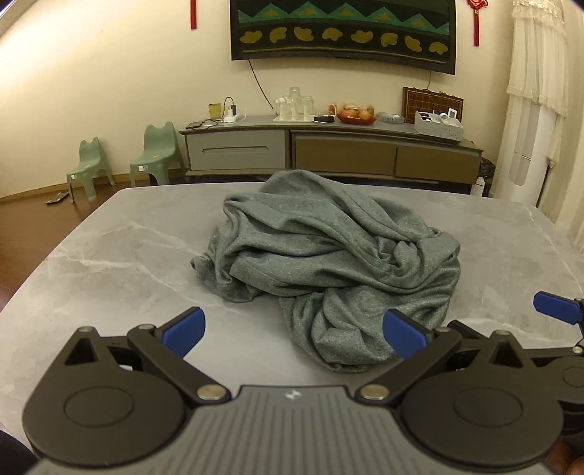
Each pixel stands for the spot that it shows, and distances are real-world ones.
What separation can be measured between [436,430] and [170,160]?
6.631 feet

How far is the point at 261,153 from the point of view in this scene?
1558 mm

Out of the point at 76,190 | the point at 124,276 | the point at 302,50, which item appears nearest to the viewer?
the point at 124,276

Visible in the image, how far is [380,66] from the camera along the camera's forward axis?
1.470 meters

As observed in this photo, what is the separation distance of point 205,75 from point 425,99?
59.72 inches

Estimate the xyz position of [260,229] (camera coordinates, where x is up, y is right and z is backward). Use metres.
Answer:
(0.012, -0.048, -0.412)

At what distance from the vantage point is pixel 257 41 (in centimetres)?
139.4

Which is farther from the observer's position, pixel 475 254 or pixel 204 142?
pixel 204 142

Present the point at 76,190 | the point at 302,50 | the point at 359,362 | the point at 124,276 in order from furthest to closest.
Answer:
1. the point at 76,190
2. the point at 302,50
3. the point at 124,276
4. the point at 359,362

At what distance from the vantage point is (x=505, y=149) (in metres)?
1.361

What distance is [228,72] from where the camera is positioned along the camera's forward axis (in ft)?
5.277

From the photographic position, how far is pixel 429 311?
0.301 m

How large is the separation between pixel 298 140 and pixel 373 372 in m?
1.378

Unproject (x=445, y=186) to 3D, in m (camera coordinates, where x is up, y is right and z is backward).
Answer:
(0.327, 0.957, -1.502)

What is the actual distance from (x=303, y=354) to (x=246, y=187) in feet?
1.616

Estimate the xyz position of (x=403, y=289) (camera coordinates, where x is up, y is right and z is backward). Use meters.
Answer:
(-0.061, 0.132, -0.304)

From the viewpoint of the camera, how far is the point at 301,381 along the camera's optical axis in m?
0.268

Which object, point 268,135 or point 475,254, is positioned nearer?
point 475,254

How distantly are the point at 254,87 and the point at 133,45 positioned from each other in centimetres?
113.1

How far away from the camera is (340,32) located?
1.296m

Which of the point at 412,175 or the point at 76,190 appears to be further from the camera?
the point at 76,190

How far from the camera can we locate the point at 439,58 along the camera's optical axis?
1.266 meters

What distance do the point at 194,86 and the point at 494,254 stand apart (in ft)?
6.560
